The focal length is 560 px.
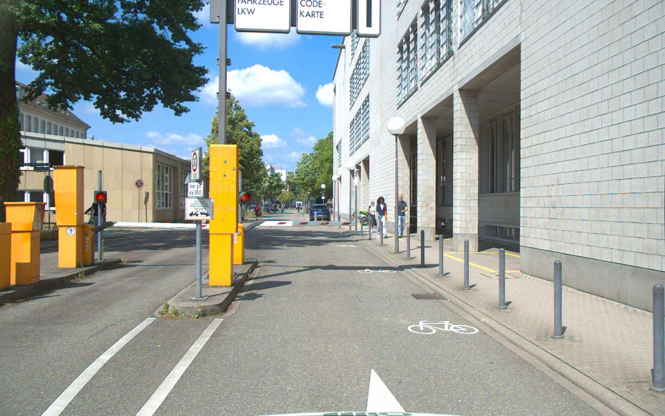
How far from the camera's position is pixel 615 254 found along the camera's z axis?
8564mm

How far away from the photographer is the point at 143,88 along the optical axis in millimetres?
24214

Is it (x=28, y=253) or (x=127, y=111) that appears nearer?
(x=28, y=253)

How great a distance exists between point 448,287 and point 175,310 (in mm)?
4956

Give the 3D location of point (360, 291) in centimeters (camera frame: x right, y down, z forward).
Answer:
(39, 146, 983)

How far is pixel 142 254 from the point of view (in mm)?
16261

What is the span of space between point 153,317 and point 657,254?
6.78m

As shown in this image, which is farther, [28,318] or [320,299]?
[320,299]

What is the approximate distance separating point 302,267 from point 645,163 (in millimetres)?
7914

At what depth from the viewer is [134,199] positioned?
37080 millimetres

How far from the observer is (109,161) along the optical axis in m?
37.0

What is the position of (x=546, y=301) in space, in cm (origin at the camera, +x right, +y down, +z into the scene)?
(319, 141, 855)

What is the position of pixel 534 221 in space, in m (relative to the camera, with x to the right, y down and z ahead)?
(4.06, 0.33, 11.57)

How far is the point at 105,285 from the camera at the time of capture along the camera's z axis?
1034 cm

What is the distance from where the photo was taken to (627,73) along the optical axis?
27.1 feet

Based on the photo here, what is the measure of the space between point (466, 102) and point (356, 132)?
32380 mm

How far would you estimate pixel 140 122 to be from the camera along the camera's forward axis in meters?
25.7

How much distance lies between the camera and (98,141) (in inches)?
1435

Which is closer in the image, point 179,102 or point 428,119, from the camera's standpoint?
point 428,119

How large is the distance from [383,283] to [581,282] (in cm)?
353

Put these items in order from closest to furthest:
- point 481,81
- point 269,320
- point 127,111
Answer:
point 269,320 → point 481,81 → point 127,111

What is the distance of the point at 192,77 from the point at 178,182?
24.9 meters

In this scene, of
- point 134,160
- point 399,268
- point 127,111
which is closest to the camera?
point 399,268
